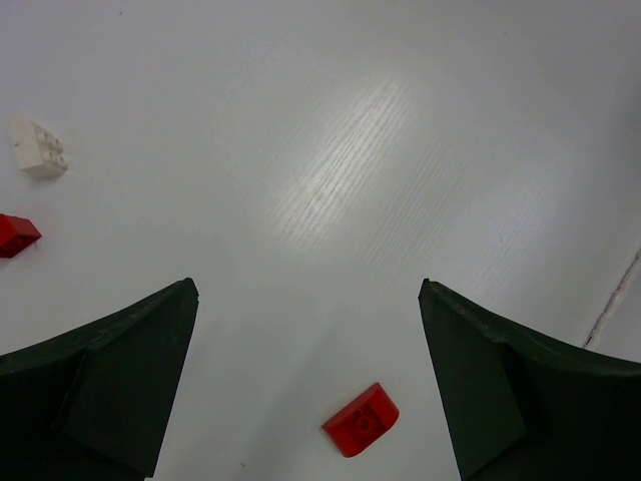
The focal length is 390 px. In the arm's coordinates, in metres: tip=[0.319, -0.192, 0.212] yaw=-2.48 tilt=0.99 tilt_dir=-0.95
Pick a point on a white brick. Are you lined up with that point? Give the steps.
White brick: pixel (38, 148)
Spot straight below the gripper: (302, 289)
Gap right in the picture ~ -0.209 m
Gap up in the picture ~ 0.113 m
Picture right, in the arm's axes = (cos(yaw), sin(yaw)) = (cos(-2.48), sin(-2.48)) = (-0.789, -0.614)
Picture up, in the arm's axes = (-sin(yaw), cos(yaw)) = (0.614, -0.789)
Move = gap right * picture right + gap up * picture up = -0.209 * (-0.789, -0.614) + 0.113 * (0.614, -0.789) = (0.234, 0.039) m
New position = tip + move = (0.319, -0.192) + (0.234, 0.039) = (0.553, -0.153) m
Length of the move = sqrt(0.234**2 + 0.039**2) = 0.237 m
Lined up (within 0.02 m)? 0.237 >= 0.02, so no
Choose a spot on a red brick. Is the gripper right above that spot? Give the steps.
Red brick: pixel (361, 419)
Spot straight below the gripper: (302, 289)
Gap right in the picture ~ 0.048 m
Gap up in the picture ~ -0.109 m
Picture right, in the arm's axes = (cos(yaw), sin(yaw)) = (cos(-2.48), sin(-2.48)) = (-0.789, -0.614)
Picture up, in the arm's axes = (-sin(yaw), cos(yaw)) = (0.614, -0.789)
Move = gap right * picture right + gap up * picture up = 0.048 * (-0.789, -0.614) + (-0.109) * (0.614, -0.789) = (-0.105, 0.057) m
New position = tip + move = (0.319, -0.192) + (-0.105, 0.057) = (0.214, -0.135) m
Length of the move = sqrt((-0.105)**2 + 0.057**2) = 0.119 m
Lined up (within 0.02 m)? 0.119 >= 0.02, so no
